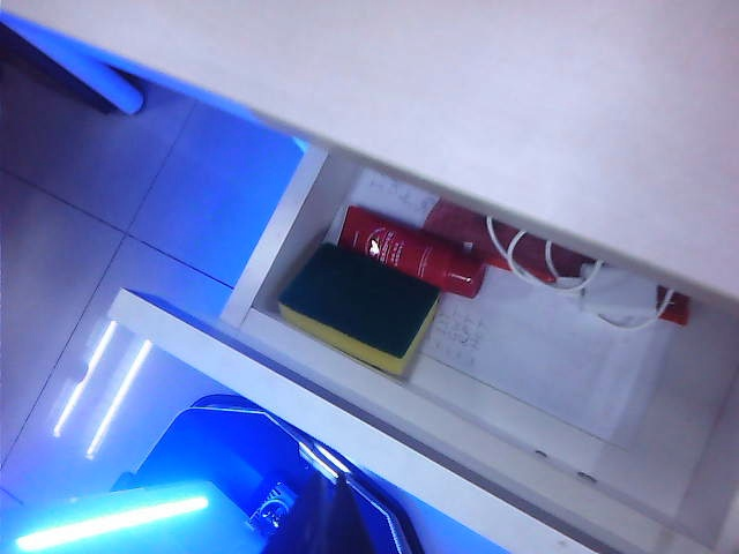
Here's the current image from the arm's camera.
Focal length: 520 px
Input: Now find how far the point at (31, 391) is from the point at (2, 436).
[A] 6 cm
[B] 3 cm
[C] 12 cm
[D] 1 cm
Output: [C] 12 cm
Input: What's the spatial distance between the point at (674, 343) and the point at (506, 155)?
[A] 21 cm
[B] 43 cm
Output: [A] 21 cm
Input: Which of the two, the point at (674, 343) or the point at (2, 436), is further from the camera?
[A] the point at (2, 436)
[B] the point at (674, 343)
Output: [A] the point at (2, 436)
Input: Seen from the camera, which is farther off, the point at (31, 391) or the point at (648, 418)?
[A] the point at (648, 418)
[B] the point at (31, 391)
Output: [B] the point at (31, 391)
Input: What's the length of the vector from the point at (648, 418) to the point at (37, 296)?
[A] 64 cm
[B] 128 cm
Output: [B] 128 cm
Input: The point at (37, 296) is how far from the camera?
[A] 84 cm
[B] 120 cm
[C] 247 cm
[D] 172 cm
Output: [B] 120 cm
